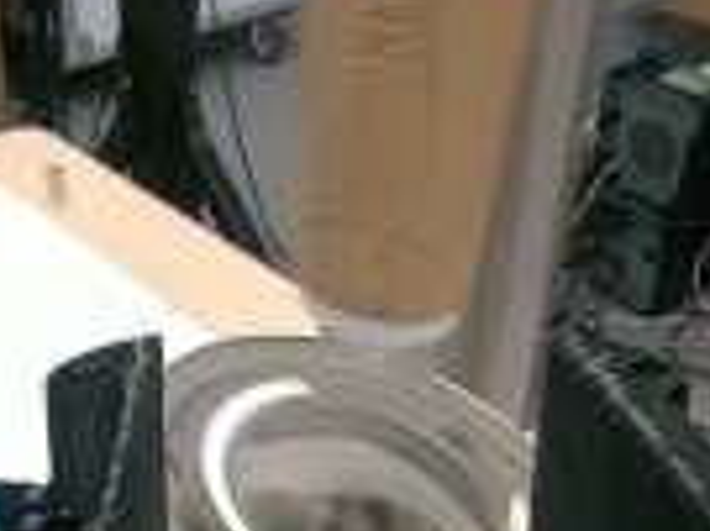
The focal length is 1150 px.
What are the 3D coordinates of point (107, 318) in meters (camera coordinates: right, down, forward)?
(-0.134, 0.029, 0.609)

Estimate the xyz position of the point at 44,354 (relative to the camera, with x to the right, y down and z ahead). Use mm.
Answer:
(-161, 46, 578)

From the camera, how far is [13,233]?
26.93 inches

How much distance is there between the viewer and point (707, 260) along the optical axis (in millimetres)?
1824

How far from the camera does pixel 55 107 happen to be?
2.172 metres

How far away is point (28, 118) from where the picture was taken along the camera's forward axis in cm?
223.4

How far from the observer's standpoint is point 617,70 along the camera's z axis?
1782 millimetres

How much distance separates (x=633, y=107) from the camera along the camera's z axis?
1753 millimetres

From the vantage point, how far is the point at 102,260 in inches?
25.97

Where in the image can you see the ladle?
[360,512]

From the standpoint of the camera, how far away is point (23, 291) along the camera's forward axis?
2.057ft
